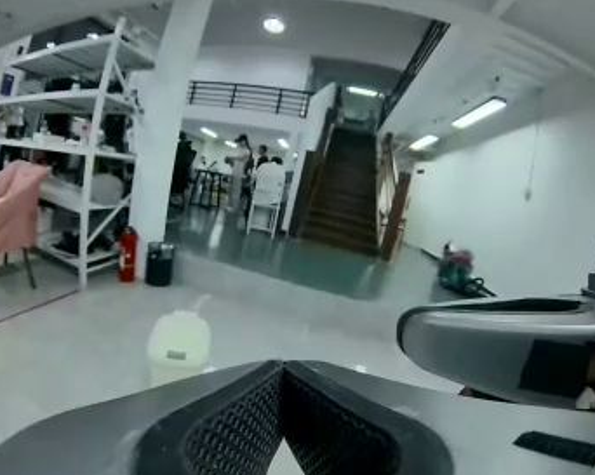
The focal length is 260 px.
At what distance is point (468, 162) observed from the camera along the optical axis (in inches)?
152.25

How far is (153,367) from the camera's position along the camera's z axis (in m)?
0.786

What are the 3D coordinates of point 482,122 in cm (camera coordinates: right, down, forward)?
(292.4, -177.6, 350.3)

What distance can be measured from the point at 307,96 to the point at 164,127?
238.43 inches

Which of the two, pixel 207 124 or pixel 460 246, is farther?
pixel 207 124

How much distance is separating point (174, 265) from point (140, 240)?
360 millimetres

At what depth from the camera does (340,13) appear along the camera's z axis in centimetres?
586.5

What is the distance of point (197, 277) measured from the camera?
82.04 inches

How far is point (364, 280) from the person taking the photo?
246.1cm

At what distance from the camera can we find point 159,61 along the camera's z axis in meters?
1.711

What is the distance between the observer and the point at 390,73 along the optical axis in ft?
21.500

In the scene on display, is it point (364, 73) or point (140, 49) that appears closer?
point (140, 49)

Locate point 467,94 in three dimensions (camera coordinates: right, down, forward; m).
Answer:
(2.336, -1.922, 3.017)

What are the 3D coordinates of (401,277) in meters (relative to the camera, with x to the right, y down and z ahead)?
(1.164, 0.449, 2.859)

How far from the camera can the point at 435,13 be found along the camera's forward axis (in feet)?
5.328

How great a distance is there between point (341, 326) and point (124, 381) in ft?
4.984

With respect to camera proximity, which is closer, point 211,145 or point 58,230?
point 58,230

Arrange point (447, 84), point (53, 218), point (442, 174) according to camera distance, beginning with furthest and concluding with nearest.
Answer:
point (442, 174) > point (447, 84) > point (53, 218)

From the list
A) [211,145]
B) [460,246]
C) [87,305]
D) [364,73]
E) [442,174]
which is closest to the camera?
[87,305]

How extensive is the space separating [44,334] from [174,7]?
8.465 feet

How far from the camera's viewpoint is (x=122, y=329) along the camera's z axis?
1.311 metres

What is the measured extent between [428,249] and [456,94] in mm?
2809

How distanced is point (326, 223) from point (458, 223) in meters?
2.172
